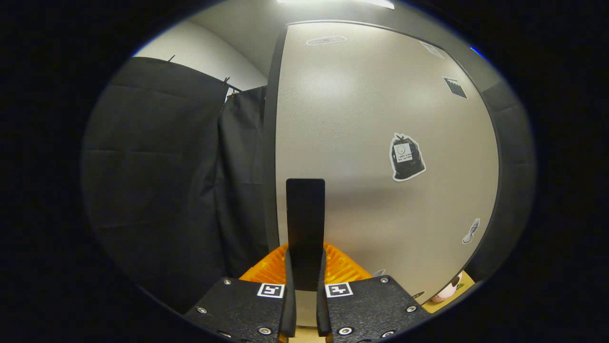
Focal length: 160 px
**What's the camera's distance to the point at (x=388, y=226)?**
Around 13.7 cm

**distance from camera to the cabinet door at (x=380, y=143)?**
Around 13.6 cm

**Which is further into the scene, the point at (x=253, y=158) or the black door handle at (x=305, y=224)?**
The point at (x=253, y=158)

**Seen from the camera, which is farther off, the point at (x=260, y=95) or the point at (x=282, y=122)?**
The point at (x=260, y=95)

**I want to know how far the point at (x=349, y=82) is from the camera.**
Around 13.9 cm

